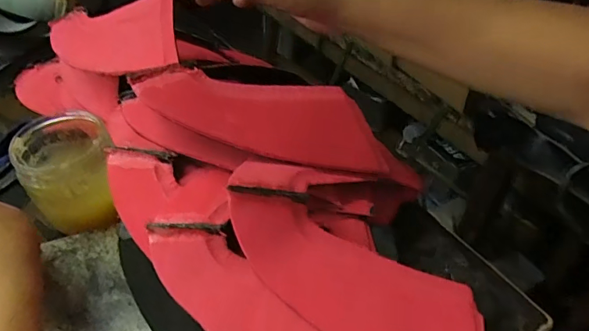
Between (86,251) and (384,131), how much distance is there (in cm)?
92.4

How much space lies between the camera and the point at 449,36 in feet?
1.119

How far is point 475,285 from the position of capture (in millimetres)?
334

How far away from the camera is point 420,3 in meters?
0.337

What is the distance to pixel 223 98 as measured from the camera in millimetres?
315

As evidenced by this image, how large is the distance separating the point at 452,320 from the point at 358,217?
0.292ft

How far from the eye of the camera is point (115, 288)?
1.078 feet

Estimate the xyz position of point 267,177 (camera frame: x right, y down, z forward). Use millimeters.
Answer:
(-18, 8, 292)

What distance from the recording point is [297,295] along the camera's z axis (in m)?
0.273

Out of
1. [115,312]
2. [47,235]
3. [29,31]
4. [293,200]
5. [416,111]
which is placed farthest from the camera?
[416,111]

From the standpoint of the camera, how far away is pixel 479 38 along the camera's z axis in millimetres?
335

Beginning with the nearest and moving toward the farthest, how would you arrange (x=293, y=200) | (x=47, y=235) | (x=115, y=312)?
(x=293, y=200) → (x=115, y=312) → (x=47, y=235)

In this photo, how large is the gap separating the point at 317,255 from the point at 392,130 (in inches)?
36.32

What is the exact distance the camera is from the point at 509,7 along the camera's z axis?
0.334 metres

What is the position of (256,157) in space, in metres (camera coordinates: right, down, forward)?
(-0.026, -0.005, 0.302)

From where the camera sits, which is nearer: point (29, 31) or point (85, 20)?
point (85, 20)

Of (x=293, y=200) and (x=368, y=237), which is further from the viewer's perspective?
(x=368, y=237)

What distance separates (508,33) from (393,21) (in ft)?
0.279

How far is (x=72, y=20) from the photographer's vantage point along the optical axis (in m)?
0.418

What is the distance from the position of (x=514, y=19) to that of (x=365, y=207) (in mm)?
179

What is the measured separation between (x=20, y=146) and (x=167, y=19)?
15.7 cm

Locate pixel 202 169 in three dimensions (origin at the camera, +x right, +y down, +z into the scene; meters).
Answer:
(-0.065, 0.003, 0.321)

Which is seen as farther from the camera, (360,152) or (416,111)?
(416,111)
